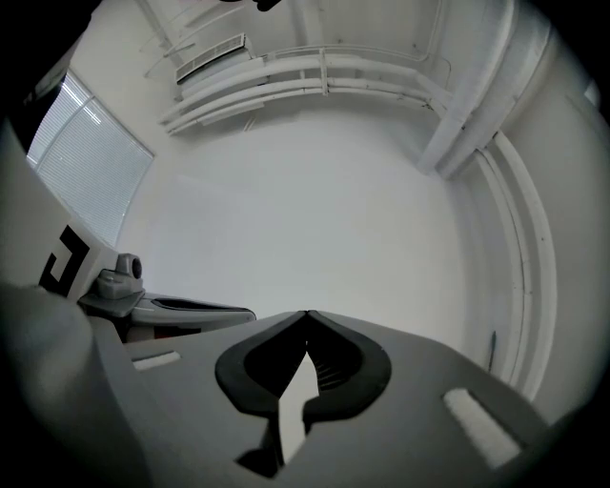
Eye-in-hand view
i need the depth for the point at (x=410, y=290)
[meters]
Close to 0.684 m.
Farther one, the point at (x=385, y=316) or the point at (x=328, y=217)?
the point at (x=328, y=217)
Where along the depth axis is the point at (x=379, y=298), counting from the camera in meters?
Around 0.699 m.
The point at (x=277, y=263) is how far from the camera in meters?
Maybe 0.831 m.
does the point at (x=279, y=162) exceed 1.7 m in distance from the camera
(Y/N)
N
What's the camera depth reading for the point at (x=245, y=283) in meters?
Approximately 0.822 m.
Say how far the point at (x=379, y=298) is from the point at (x=328, y=217). [meters]
About 0.551 m.
